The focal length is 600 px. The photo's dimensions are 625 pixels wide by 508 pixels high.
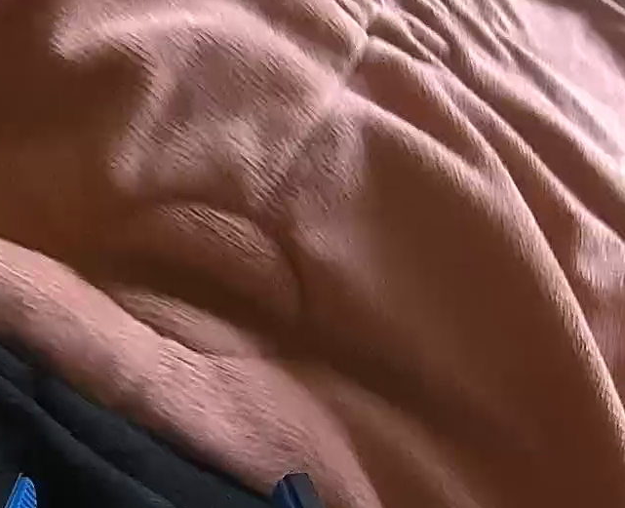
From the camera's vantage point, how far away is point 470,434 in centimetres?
14.9

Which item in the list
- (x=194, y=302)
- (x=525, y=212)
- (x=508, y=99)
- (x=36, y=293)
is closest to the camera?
(x=36, y=293)

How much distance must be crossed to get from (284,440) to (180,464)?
0.083ft

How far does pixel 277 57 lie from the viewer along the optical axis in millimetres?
162

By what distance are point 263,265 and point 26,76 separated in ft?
0.240

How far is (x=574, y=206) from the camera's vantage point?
191 millimetres

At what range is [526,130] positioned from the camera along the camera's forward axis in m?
0.235

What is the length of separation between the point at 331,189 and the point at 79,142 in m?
0.063

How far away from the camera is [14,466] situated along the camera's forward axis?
0.319 feet

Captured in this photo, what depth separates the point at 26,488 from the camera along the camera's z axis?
0.091 m

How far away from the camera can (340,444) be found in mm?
138

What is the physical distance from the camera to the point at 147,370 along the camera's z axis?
0.122 m

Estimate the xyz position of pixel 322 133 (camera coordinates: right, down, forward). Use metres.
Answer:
(0.004, -0.032, 0.159)

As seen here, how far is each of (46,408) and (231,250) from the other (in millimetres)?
57

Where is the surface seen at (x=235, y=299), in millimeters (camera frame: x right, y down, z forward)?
(-18, 11, 142)

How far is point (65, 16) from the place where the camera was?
5.10 inches

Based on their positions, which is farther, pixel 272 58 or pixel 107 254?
pixel 272 58

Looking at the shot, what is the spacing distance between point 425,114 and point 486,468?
101mm

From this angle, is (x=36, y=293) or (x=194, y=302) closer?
(x=36, y=293)

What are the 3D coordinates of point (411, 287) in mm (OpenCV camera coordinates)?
(26, 8, 153)

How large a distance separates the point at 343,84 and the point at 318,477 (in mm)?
111

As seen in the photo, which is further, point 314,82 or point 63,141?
point 314,82

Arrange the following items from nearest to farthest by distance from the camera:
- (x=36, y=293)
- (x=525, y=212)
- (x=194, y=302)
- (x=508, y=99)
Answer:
(x=36, y=293) → (x=194, y=302) → (x=525, y=212) → (x=508, y=99)
